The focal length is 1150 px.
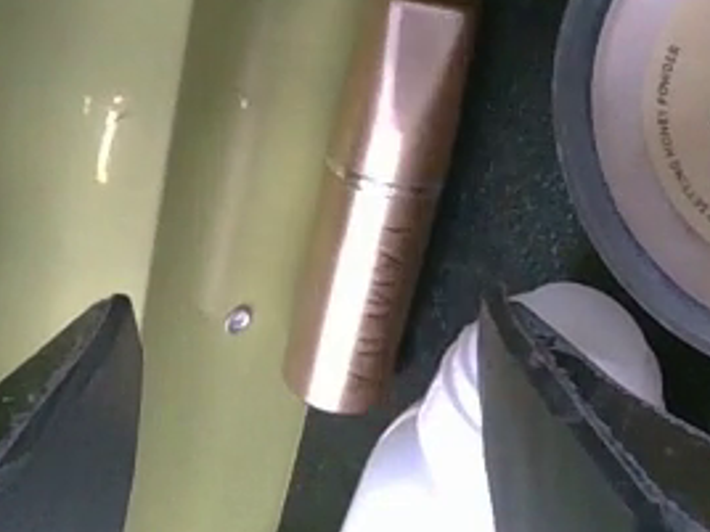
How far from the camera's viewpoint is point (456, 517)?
0.543 feet

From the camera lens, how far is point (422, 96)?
0.192m

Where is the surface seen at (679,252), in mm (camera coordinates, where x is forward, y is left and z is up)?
(143, -40, 2)

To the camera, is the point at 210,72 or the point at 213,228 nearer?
the point at 210,72

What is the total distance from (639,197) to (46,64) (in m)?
0.075

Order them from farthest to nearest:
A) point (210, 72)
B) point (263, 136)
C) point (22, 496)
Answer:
point (263, 136) > point (210, 72) > point (22, 496)

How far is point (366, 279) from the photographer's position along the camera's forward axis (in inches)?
8.08

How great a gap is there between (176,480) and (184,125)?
8.4cm

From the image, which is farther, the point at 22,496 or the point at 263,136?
the point at 263,136

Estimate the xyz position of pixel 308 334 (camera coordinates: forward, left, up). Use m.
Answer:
(0.214, 0.009, -0.013)

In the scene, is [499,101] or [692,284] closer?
[692,284]

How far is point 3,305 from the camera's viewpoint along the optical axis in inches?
5.82

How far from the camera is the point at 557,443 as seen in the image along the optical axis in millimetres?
107

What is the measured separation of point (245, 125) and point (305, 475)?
0.310 ft

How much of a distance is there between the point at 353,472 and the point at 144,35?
0.124 meters

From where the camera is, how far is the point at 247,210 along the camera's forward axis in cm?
20.3

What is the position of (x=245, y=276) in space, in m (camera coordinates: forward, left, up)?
(0.212, 0.020, -0.002)

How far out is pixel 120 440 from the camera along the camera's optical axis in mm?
136

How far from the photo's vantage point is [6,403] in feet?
0.346

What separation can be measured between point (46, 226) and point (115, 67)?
2.3 centimetres

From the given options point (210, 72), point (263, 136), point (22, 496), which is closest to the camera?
point (22, 496)

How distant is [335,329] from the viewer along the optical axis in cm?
21.0

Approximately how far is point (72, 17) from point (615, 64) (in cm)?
6.7
